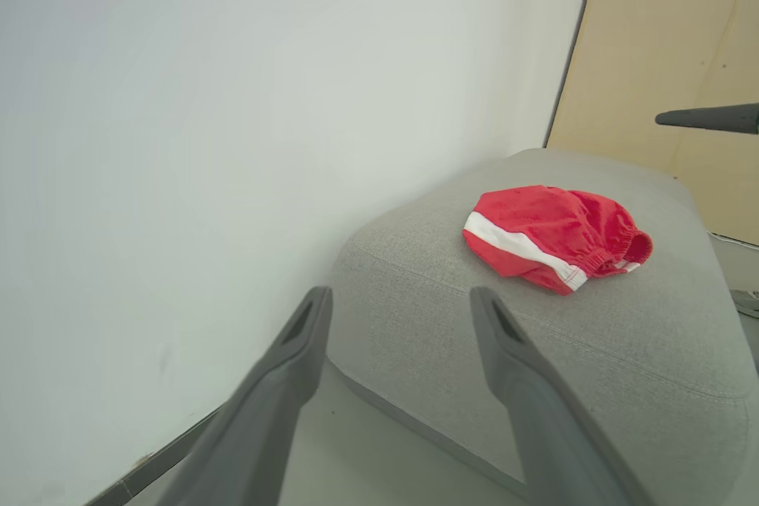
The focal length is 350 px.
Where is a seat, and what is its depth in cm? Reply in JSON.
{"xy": [594, 344], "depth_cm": 36.4}
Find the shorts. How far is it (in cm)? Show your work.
Position in the image: (559, 235)
Endpoints: (473, 211), (642, 264)
Apparent size = sqrt((642 - 473)**2 + (264 - 211)**2) = 177 px
Physical size ~ 22.2 cm
Depth = focal length * physical size / apparent size = 350 * 22.2 / 177 = 43.9 cm
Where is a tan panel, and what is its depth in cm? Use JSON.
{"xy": [665, 57], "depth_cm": 130.7}
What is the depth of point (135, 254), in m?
0.372
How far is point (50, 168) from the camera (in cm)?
28.6
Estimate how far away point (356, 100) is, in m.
0.566
